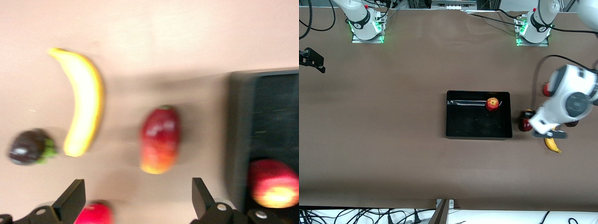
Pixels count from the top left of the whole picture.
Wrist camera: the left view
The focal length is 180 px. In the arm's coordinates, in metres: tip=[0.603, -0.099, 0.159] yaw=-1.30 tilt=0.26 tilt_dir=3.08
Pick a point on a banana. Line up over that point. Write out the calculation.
Banana: pixel (84, 100)
Where the gripper would land: (150, 131)
Gap right in the picture ≈ -0.105 m
Gap up in the picture ≈ 0.042 m
Picture right, in the arm's axes = (cos(yaw), sin(yaw)) = (cos(-1.30), sin(-1.30)) = (0.267, -0.964)
Picture up, in the arm's axes = (-sin(yaw), cos(yaw)) = (0.964, 0.267)
Move = gap right * picture right + gap up * picture up = -0.105 * (0.267, -0.964) + 0.042 * (0.964, 0.267) = (0.012, 0.112) m
New position = tip + move = (0.603, -0.099) + (0.012, 0.112) = (0.615, 0.013) m
Length of the move = sqrt(0.012^2 + 0.112^2) = 0.113 m
Already lined up (within 0.02 m)? 0.113 >= 0.02, so no
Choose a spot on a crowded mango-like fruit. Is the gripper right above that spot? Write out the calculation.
Crowded mango-like fruit: pixel (159, 139)
Where the gripper would land: (150, 131)
Gap right in the picture ≈ 0.014 m
Gap up in the picture ≈ -0.012 m
Picture right, in the arm's axes = (cos(yaw), sin(yaw)) = (cos(-1.30), sin(-1.30)) = (0.267, -0.964)
Picture up, in the arm's axes = (-sin(yaw), cos(yaw)) = (0.964, 0.267)
Move = gap right * picture right + gap up * picture up = 0.014 * (0.267, -0.964) + (-0.012) * (0.964, 0.267) = (-0.008, -0.017) m
New position = tip + move = (0.603, -0.099) + (-0.008, -0.017) = (0.595, -0.116) m
Length of the move = sqrt((-0.008)^2 + (-0.017)^2) = 0.019 m
Lined up (within 0.02 m)? 0.019 < 0.02, so yes
